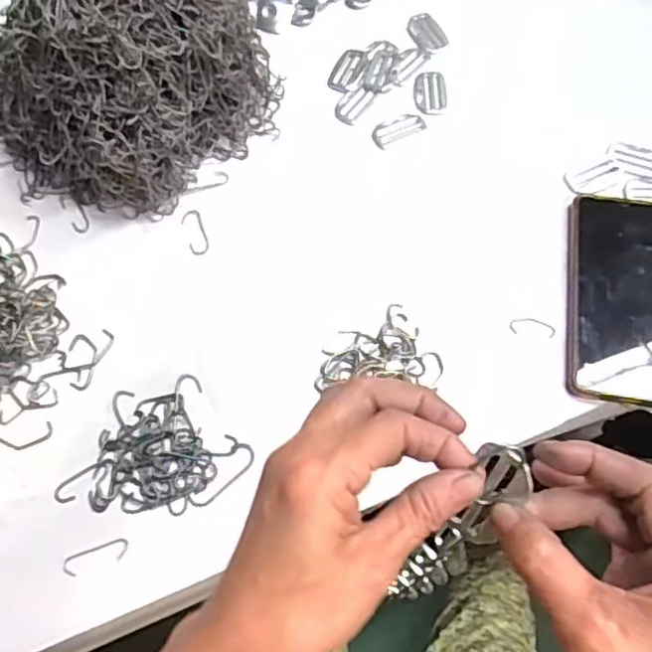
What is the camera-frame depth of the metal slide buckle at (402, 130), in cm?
56.8
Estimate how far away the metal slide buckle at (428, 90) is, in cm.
58.1
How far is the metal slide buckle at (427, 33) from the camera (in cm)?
61.5
